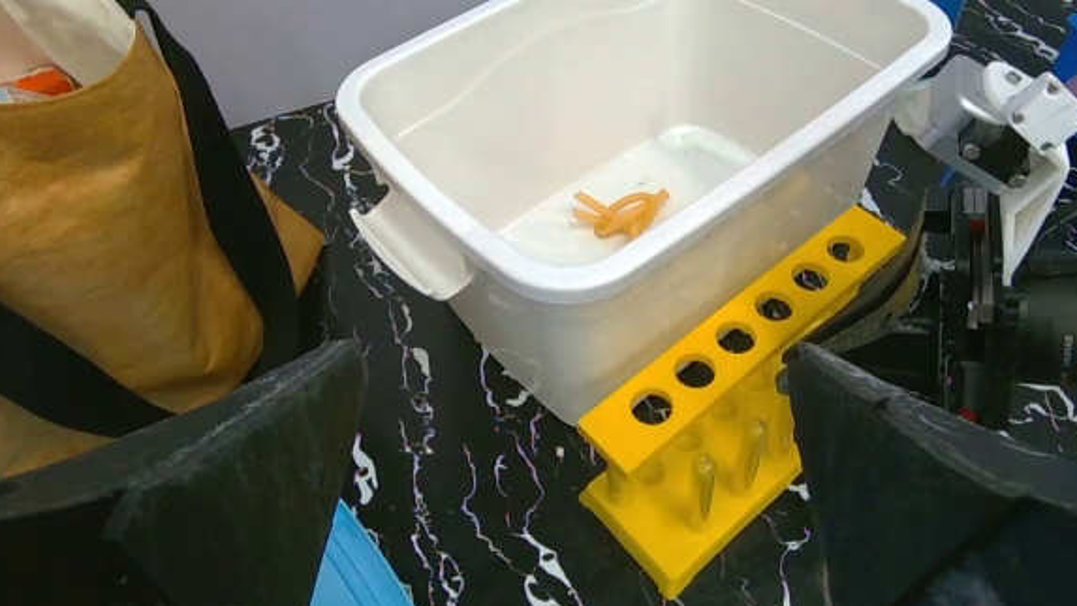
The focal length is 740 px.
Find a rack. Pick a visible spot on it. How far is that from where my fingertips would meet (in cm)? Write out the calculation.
Where the fingertips would meet: pixel (572, 358), depth ~ 14.9 cm
Rack: pixel (749, 369), depth ~ 38.8 cm
Ahead = object depth - fingertip depth = 38.8 - 14.9 = 23.9 cm
Right of the fingertips ~ 9.1 cm
Down from the fingertips ~ 3.7 cm
Distance = sqrt(ahead**2 + right**2 + down**2) = sqrt(23.9**2 + 9.1**2 + 3.7**2) = 25.8 cm
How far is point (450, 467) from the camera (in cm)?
45.8
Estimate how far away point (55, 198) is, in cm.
29.9
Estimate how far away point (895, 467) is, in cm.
10.0
